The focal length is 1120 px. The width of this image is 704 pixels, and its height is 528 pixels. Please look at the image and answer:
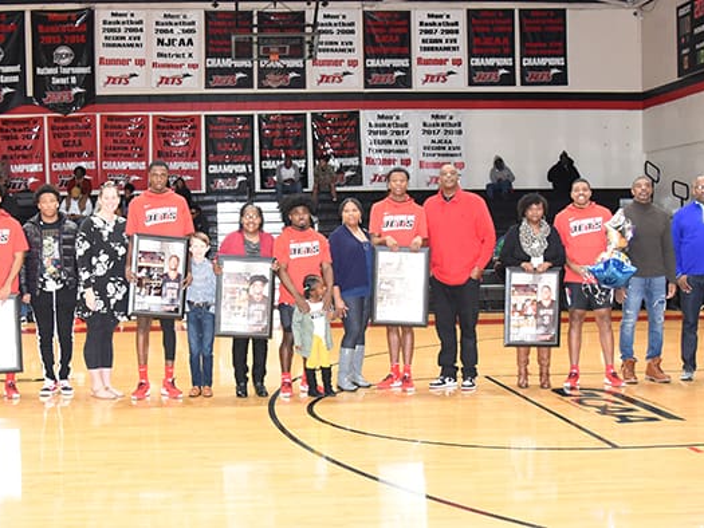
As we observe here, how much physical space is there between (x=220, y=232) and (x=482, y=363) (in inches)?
451

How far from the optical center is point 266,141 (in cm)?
2197

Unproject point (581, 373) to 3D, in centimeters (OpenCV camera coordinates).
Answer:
(194, 93, 958)

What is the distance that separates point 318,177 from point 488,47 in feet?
14.5

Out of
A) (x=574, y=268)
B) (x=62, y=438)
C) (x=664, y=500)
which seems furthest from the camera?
(x=574, y=268)

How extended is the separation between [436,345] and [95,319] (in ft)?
16.4

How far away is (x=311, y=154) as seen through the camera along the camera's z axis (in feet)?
72.5

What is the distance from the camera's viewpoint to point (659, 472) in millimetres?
5629

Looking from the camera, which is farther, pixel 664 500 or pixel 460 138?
pixel 460 138

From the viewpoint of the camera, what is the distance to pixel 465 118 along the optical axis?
2255cm

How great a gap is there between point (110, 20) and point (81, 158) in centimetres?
272

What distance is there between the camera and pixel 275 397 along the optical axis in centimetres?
814

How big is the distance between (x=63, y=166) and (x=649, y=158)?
1167cm

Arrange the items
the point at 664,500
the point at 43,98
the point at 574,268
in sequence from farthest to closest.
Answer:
the point at 43,98
the point at 574,268
the point at 664,500

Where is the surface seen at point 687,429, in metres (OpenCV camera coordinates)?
(2.00, 0.99, 6.80)

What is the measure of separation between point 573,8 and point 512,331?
15.7m

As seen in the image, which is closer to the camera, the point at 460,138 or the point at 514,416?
the point at 514,416

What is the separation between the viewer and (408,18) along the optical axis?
21971mm

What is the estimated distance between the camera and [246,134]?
71.9ft

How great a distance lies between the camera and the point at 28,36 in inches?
831

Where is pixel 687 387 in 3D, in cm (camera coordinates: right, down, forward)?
(252, 93, 855)

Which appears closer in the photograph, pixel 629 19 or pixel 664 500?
pixel 664 500

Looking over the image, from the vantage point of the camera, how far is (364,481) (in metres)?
5.41
